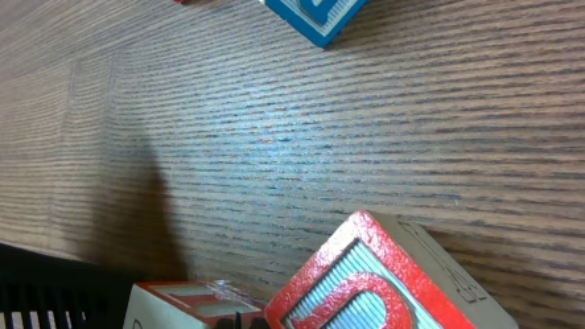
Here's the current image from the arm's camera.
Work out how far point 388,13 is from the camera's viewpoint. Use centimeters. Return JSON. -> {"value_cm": 11.6}
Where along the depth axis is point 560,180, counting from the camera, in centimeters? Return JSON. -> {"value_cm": 8.9}
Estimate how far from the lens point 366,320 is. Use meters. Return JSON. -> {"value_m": 0.072}
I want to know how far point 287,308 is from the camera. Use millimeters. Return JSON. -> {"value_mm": 81}
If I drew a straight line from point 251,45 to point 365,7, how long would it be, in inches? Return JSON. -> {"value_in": 1.5}
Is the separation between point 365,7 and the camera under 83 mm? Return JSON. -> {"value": false}
